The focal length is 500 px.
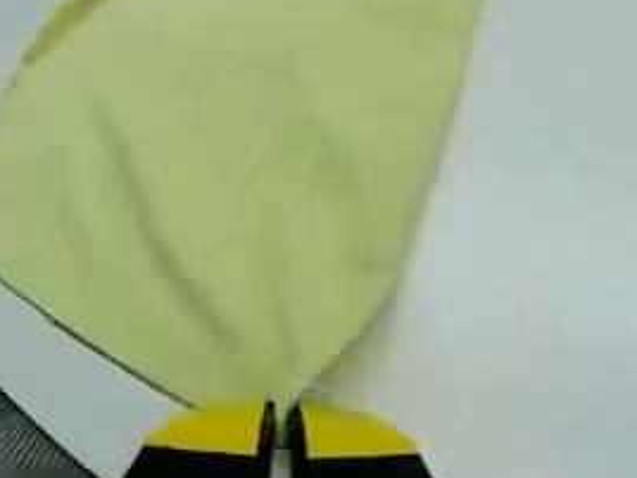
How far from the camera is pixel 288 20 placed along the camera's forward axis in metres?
0.209

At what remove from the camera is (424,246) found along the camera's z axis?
5.48 inches

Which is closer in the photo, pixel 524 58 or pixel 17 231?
pixel 524 58

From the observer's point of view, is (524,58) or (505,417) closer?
(505,417)

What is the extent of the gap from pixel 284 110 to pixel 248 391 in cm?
10.2

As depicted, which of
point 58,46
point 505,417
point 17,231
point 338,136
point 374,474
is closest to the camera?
point 374,474

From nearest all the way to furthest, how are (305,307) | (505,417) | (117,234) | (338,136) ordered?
(505,417) < (305,307) < (338,136) < (117,234)

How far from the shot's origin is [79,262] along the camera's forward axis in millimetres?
195

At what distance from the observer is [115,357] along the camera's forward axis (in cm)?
16.5

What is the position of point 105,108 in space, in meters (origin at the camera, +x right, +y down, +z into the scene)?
(-0.113, -0.067, 0.242)

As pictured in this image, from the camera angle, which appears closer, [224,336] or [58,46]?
[224,336]

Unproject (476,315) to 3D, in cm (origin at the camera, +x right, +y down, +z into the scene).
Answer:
(4.1, 2.0, 12.4)

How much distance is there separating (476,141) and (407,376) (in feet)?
0.239

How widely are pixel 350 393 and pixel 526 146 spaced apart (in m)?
0.086

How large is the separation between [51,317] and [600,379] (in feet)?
0.653

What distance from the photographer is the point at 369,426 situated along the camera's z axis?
0.334 feet

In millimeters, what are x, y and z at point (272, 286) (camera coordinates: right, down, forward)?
(-14, 14, 150)

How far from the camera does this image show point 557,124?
0.137m

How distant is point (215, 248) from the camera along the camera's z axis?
0.166 metres

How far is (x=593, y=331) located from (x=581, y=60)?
0.090m

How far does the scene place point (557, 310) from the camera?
4.53 inches

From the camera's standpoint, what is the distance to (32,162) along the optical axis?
0.256 meters

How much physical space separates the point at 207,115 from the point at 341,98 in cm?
6.1
